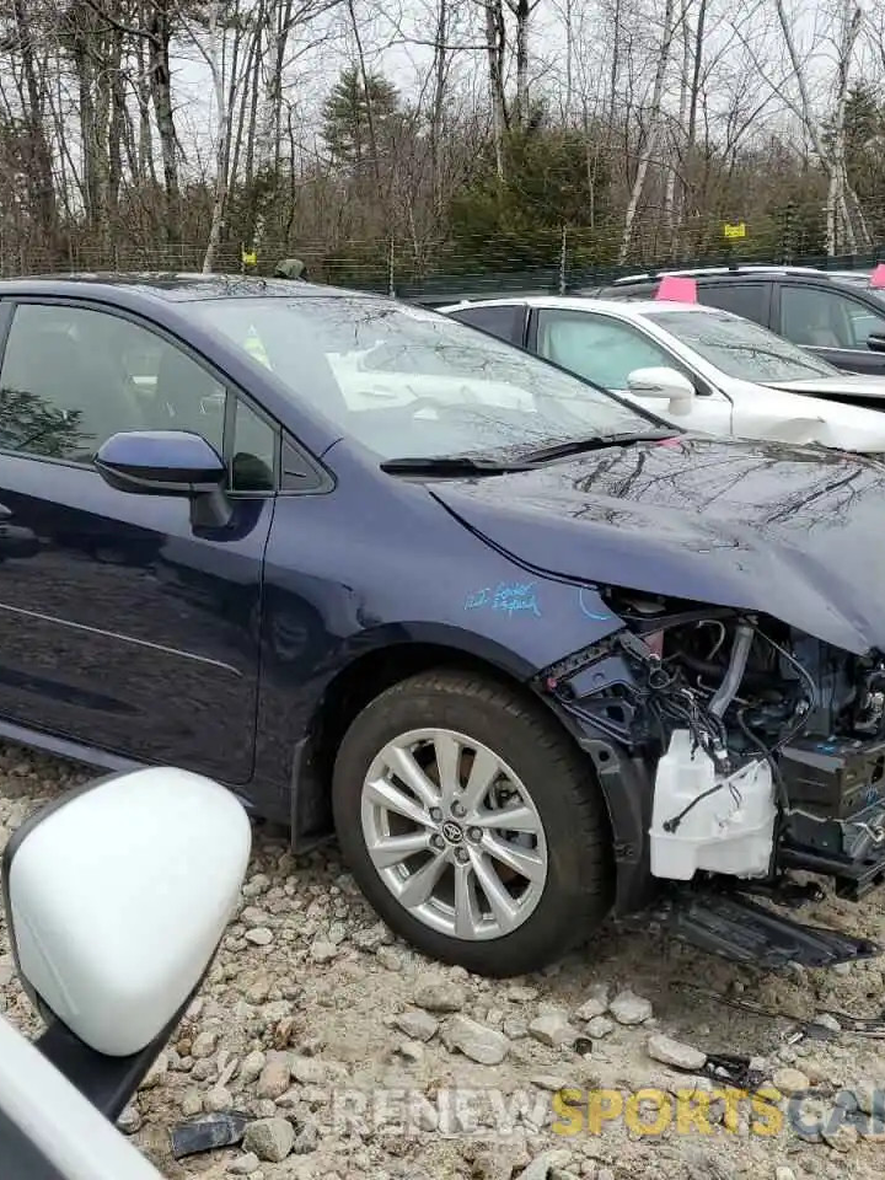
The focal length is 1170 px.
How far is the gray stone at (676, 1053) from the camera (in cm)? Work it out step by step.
Edges: (646, 1043), (704, 1066)
Actual size ~ 13.6 cm
Size in the image = sqrt((704 - 646)**2 + (1066 - 1043)**2) = 62 px
Distance = focal length * actual size / size in the image = 1170 * 13.6 / 62 = 256.6 cm
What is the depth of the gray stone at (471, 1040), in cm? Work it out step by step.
Edges: (442, 1026), (507, 1056)
Actual size ~ 15.7 cm
Size in the image = sqrt((507 - 442)**2 + (1056 - 1026)**2) = 72 px
Distance = focal length * actual size / size in the image = 1170 * 15.7 / 72 = 255.1 cm
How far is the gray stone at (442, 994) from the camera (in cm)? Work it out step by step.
Edges: (413, 996), (465, 996)
Actual size ~ 12.0 cm
Size in the image = 465 - 413 = 52 px
Distance = focal length * actual size / size in the image = 1170 * 12.0 / 52 = 270.0 cm
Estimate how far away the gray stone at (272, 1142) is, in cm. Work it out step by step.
Edges: (243, 1139), (295, 1139)
Actual size ~ 10.4 cm
Size in the image = 295 - 243 = 52 px
Distance = focal length * actual size / size in the image = 1170 * 10.4 / 52 = 234.0 cm
